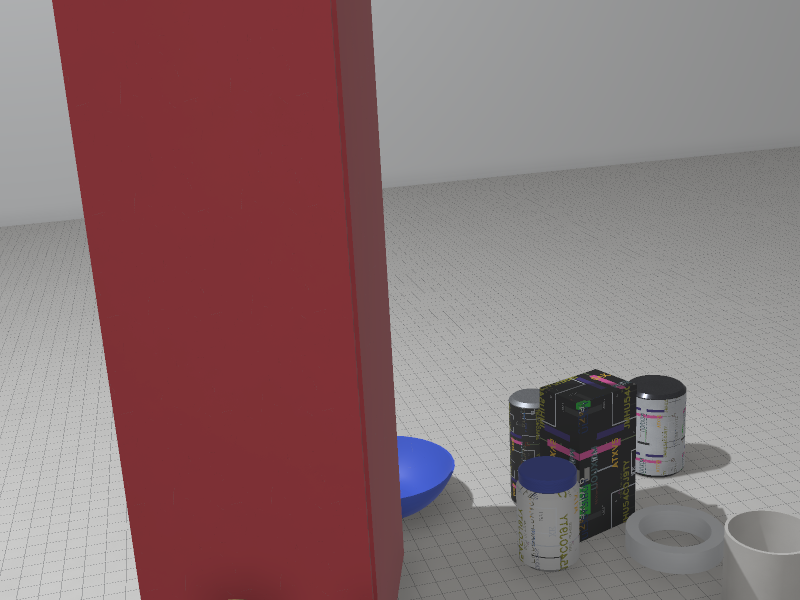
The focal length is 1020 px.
- For this image, determine the depth of the spot at pixel (688, 566). Answer in cm. Leave out the unit.
= 104.6
- Which sits closer to the camera, the jar at (548, 513) or the spot at pixel (239, 506), in this frame?
= spot at pixel (239, 506)
- Tell me how far into the scene the spot at pixel (260, 533) sits, measured from the camera. Answer in cm. Leave out the unit.
= 85.6
